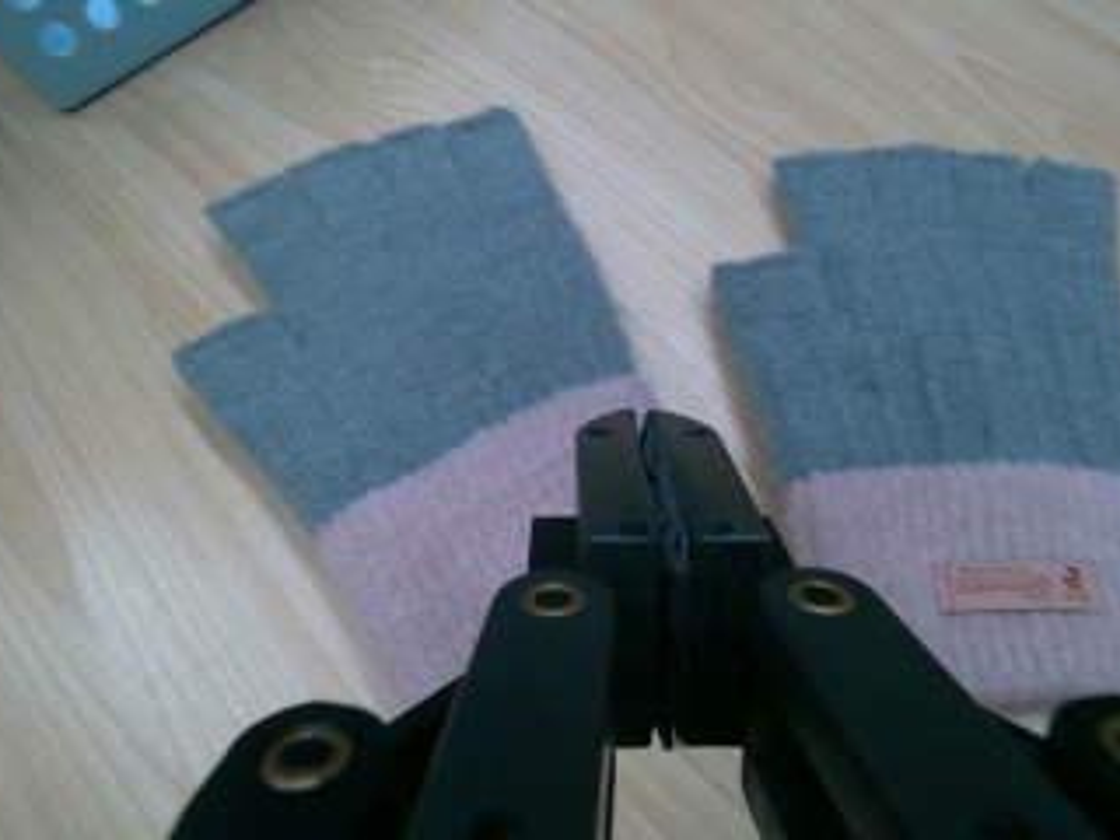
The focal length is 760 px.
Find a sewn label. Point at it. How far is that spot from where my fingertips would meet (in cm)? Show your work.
Where the fingertips would meet: pixel (636, 464), depth ≈ 11.2 cm
Sewn label: pixel (988, 586), depth ≈ 15.8 cm
Ahead = object depth − fingertip depth = 15.8 − 11.2 = 4.6 cm
Right of the fingertips ≈ 7.7 cm
Down from the fingertips ≈ 2.8 cm
Straight-line distance = √(ahead² + right² + down²) = √(4.6² + 7.7² + 2.8²) = 9.4 cm
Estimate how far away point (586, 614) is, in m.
0.067
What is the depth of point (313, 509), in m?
0.174
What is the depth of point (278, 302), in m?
0.202
